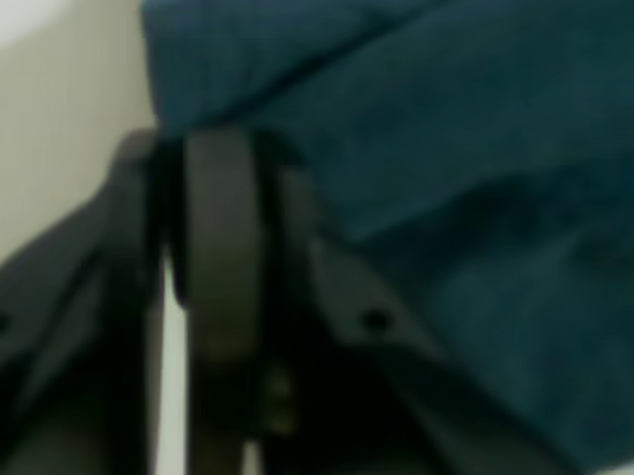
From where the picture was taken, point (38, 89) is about 18 cm away.
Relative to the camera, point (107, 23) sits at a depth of 17 cm.
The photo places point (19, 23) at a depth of 18 cm.
